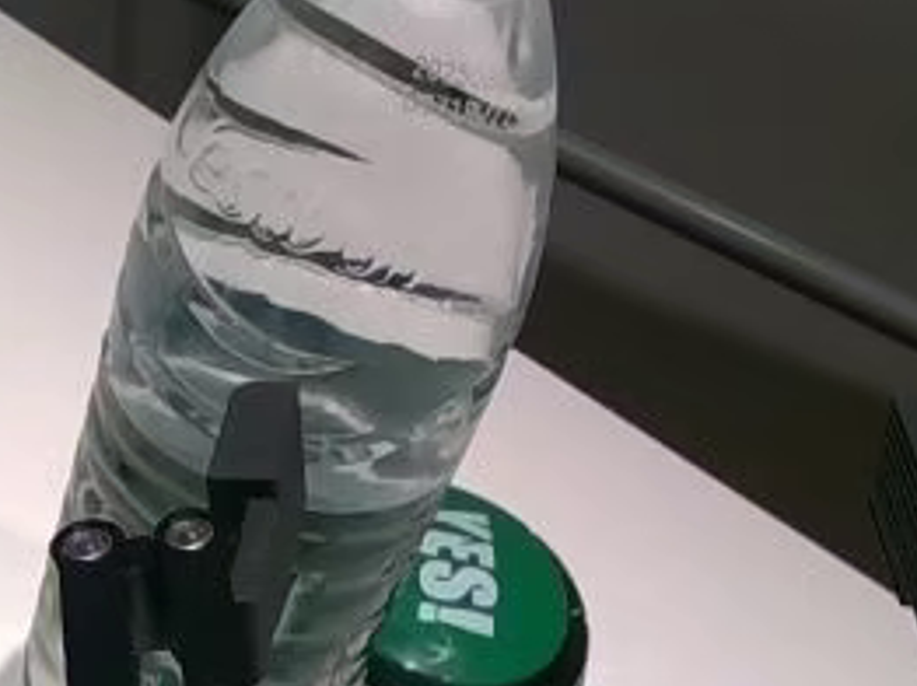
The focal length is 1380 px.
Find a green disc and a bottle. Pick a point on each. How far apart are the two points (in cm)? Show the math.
Green disc: at (463, 631), depth ≈ 31.1 cm
Bottle: at (299, 334), depth ≈ 18.3 cm
Gap in the image plane ≈ 7.6 cm
Depth gap = 31.1 − 18.3 = 12.8 cm
Total distance = √(gap in the image plane² + depth gap²) = √(7.6² + 12.8²) = 14.9 cm
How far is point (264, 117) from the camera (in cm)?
17.7
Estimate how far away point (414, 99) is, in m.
0.18
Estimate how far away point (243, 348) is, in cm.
18.5
